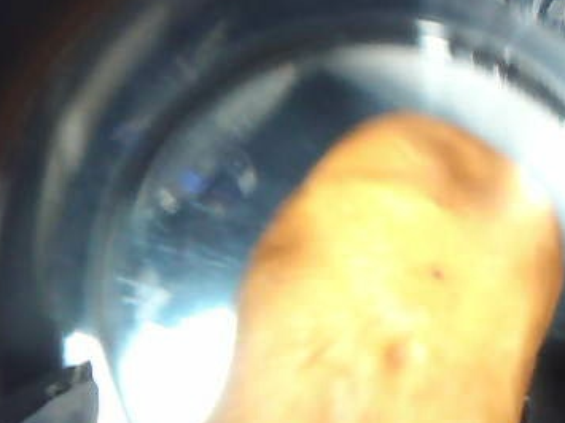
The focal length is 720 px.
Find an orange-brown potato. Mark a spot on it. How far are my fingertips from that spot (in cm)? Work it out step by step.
Where the fingertips would meet: pixel (354, 377), depth ≈ 13.4 cm
Orange-brown potato: pixel (381, 371), depth ≈ 11.3 cm
Forward = object depth - fingertip depth = 11.3 - 13.4 = -2.1 cm
Right of the fingertips ≈ 0.4 cm
Down from the fingertips ≈ -0.5 cm
Straight-line distance = √(forward² + right² + down²) = √((-2.1)² + 0.4² + (-0.5)²) = 2.2 cm
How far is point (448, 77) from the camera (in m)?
0.177
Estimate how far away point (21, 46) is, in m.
0.153
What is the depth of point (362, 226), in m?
0.117
